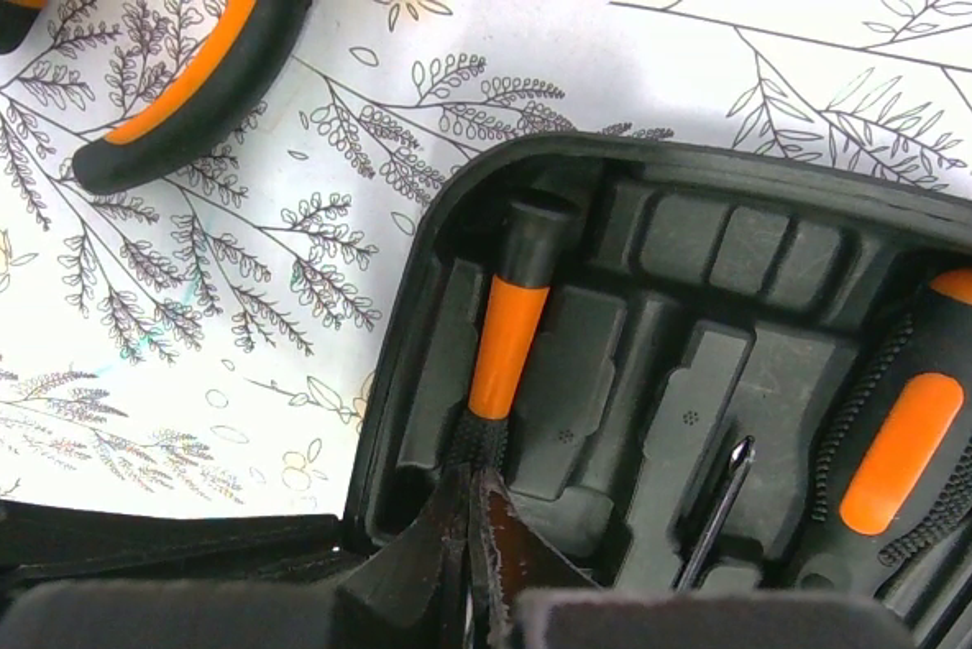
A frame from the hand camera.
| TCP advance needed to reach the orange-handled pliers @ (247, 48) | 5 cm |
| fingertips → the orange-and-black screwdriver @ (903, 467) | 9 cm |
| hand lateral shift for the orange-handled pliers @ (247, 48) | 4 cm left |
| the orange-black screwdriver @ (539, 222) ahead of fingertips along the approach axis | 2 cm |
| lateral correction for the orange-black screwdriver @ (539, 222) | right |
